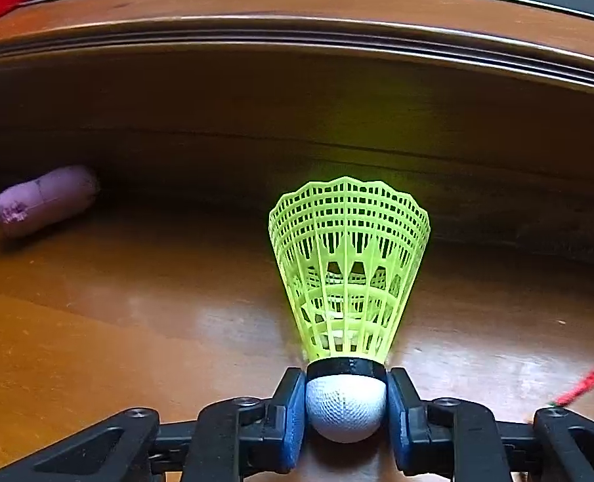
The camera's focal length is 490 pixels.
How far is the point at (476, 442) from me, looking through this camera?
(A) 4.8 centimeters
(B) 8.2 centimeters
(B) 8.2 centimeters
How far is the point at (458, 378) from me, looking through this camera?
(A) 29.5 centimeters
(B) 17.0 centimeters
(B) 17.0 centimeters
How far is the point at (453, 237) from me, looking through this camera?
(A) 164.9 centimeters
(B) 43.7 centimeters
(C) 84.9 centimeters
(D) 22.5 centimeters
(D) 22.5 centimeters
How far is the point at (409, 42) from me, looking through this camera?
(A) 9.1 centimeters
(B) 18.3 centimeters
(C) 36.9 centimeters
(B) 18.3 centimeters
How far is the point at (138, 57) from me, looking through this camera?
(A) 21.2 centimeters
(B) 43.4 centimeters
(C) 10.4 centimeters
(A) 21.2 centimeters
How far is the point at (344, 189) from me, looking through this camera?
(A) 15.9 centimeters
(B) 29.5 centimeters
(A) 15.9 centimeters
